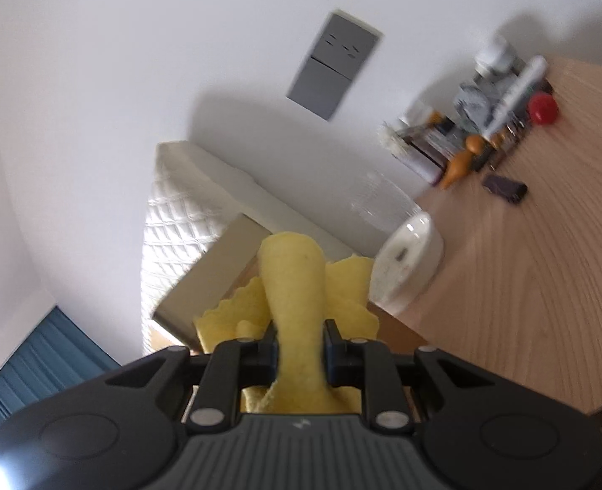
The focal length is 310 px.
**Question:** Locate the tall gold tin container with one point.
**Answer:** not in view

**Question:** Where in the image can you see a yellow cloth?
**Answer:** [294, 284]

**Question:** Can the camera see the wooden table right now? (Y/N)
**Answer:** Y

**Question:** depth from camera for pixel [167, 71]
A rough figure will do. Don't use digits.
**Answer:** five hundred seventy-six millimetres

